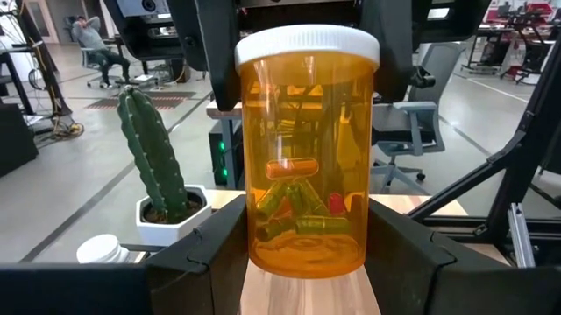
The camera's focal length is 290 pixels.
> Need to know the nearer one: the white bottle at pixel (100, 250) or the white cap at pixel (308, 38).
The white cap.
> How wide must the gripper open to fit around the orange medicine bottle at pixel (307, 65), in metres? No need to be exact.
0.04m.
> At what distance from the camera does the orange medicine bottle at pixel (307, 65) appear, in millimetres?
77mm.
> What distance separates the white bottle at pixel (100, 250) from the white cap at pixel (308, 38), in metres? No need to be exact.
0.34m.
